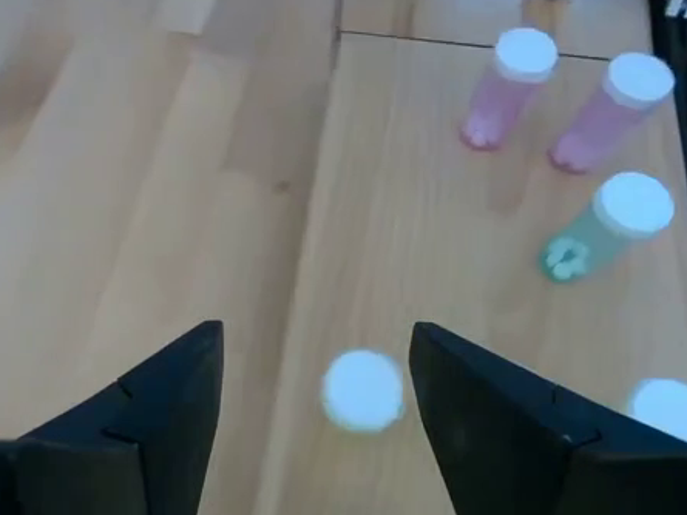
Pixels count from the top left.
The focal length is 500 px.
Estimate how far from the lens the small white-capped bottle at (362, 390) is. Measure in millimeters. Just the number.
168
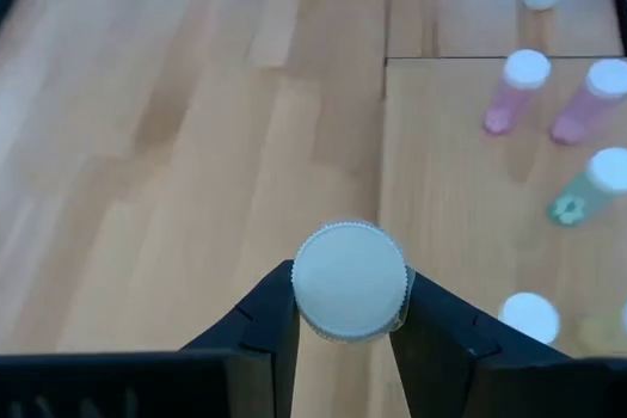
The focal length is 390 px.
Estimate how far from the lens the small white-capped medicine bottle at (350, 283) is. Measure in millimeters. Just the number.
90
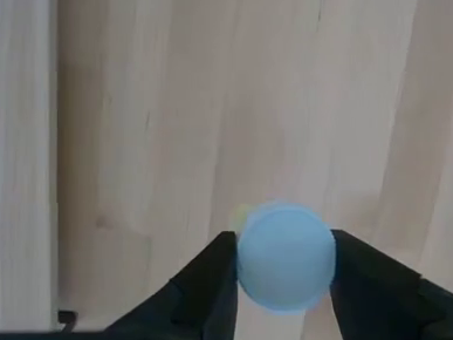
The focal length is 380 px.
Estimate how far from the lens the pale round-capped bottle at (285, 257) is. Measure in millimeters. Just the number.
90
